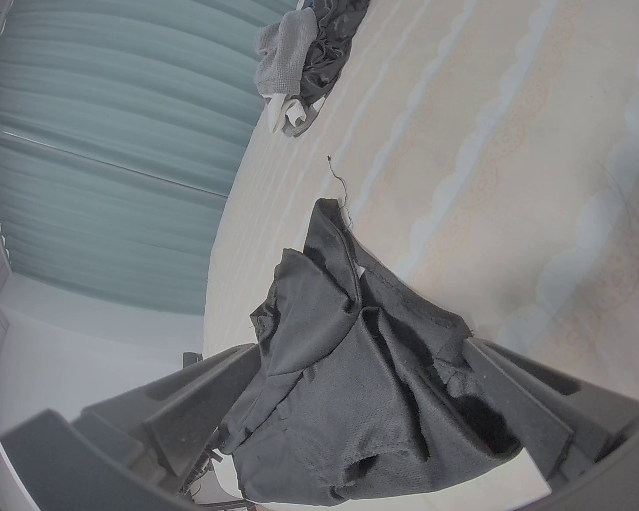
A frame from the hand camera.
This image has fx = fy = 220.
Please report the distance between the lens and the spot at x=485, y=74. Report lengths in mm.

about 92 millimetres

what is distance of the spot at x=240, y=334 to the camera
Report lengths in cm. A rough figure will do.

about 48 centimetres

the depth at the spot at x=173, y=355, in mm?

about 2135 millimetres

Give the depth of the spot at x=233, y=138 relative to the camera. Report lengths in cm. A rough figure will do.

about 144 centimetres

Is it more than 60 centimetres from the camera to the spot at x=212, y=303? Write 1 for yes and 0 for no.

1

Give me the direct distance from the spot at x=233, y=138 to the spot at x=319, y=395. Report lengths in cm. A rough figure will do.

about 168 centimetres

